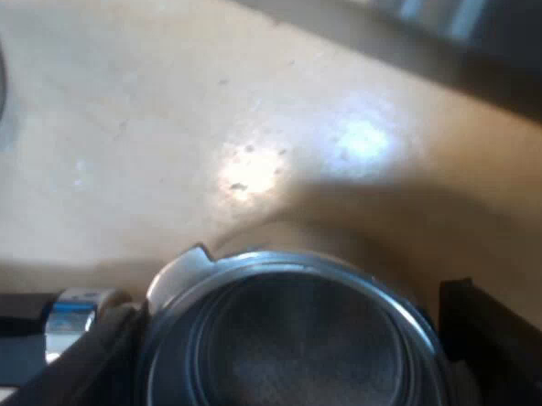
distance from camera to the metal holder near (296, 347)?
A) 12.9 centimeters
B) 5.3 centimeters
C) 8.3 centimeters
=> A
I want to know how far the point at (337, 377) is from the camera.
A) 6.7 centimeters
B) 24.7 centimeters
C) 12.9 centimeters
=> C
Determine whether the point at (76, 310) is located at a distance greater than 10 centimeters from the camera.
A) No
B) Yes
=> B
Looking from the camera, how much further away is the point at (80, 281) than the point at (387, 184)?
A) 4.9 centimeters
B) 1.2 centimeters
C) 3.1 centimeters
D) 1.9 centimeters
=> C
